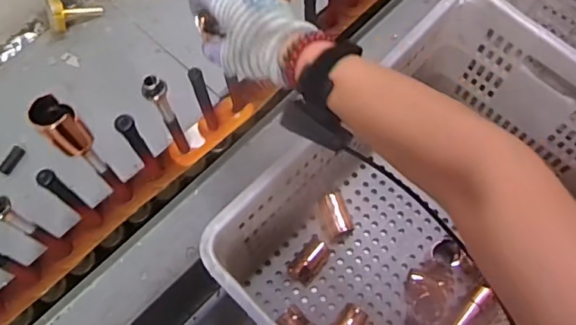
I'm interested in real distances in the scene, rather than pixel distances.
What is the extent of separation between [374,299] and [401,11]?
1.609ft

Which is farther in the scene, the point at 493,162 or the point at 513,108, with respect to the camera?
the point at 513,108

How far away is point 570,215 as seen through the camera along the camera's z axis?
328 mm

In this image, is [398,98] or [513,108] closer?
[398,98]

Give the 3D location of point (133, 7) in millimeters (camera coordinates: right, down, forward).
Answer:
(-266, -265, 882)

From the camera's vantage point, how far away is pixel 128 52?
2.800 feet

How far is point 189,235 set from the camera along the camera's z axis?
725mm

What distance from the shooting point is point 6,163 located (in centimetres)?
77.5

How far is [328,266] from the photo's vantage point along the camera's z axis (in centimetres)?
87.0

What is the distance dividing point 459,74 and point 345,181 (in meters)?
0.27

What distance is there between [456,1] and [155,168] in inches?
19.26

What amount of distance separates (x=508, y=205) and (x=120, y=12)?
0.75 metres

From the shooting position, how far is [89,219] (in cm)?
68.9

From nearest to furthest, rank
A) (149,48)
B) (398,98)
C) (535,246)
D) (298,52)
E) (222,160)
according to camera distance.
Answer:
(535,246) < (398,98) < (298,52) < (222,160) < (149,48)

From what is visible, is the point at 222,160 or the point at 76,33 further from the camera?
the point at 76,33

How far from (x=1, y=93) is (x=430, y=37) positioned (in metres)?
0.71

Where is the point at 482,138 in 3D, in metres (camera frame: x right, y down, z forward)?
(0.137, -0.017, 0.362)

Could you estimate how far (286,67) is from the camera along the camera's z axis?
0.48 meters

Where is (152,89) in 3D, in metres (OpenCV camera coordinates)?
(-0.153, -0.082, 0.581)

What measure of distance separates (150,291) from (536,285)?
0.51 metres

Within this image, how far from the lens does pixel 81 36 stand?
2.833 ft

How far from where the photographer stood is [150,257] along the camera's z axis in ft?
2.33

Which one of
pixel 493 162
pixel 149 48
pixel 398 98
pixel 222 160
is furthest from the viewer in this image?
pixel 149 48
